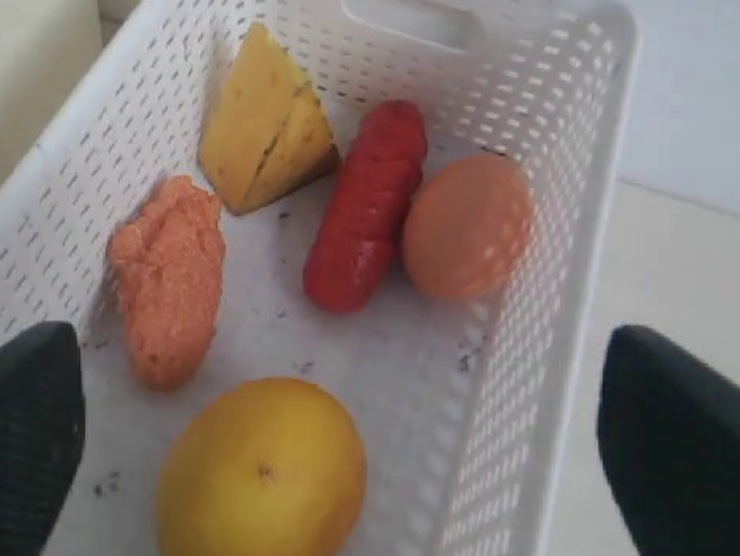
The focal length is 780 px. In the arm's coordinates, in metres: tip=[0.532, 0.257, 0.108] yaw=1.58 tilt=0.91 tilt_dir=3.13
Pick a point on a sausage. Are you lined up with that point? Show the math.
Sausage: at (366, 204)
Where the gripper would land if lowered vertically: (316, 480)
Gap right in the image ≈ 0.016 m
Gap up in the image ≈ 0.093 m
Image right, in the arm's axes = (cos(yaw), sin(yaw)) = (cos(1.58), sin(1.58)) = (-0.009, 1.000)
Image up, in the arm's axes = (-sin(yaw), cos(yaw)) = (-1.000, -0.009)
Move = gap right × image right + gap up × image up = 0.016 × (-0.009, 1.000) + 0.093 × (-1.000, -0.009) = (-0.093, 0.015) m
Goal = tip + move = (0.532, 0.257) + (-0.093, 0.015) = (0.439, 0.272) m
Distance to move = √((-0.093)² + 0.015²) = 0.094 m
Lined up (within 0.02 m)? 0.094 ≥ 0.02, so no
